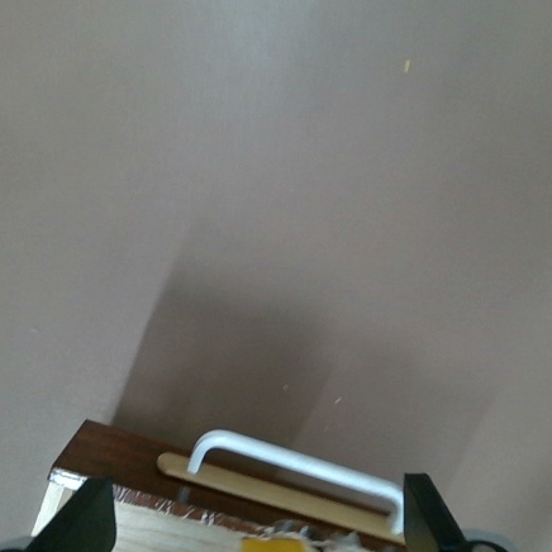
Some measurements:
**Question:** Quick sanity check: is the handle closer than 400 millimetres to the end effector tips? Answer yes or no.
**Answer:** yes

